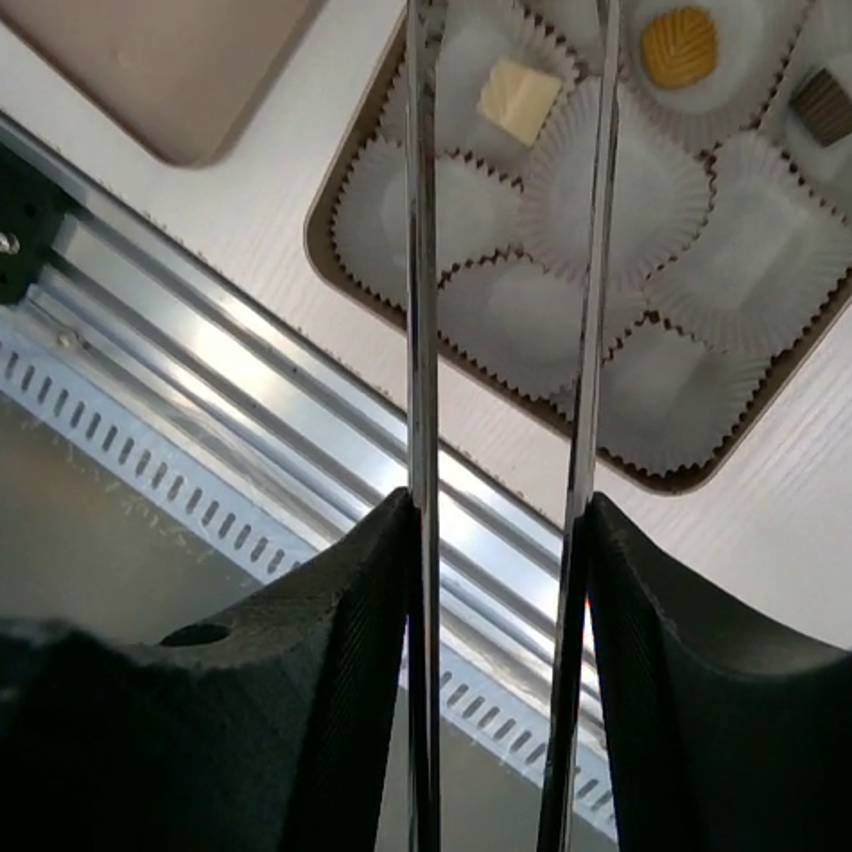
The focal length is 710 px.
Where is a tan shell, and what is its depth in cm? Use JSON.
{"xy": [677, 45], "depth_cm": 25.8}
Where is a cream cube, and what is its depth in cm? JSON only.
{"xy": [513, 95], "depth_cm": 26.6}
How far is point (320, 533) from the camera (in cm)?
36.8
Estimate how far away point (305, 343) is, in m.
0.342
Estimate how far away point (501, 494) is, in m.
0.345
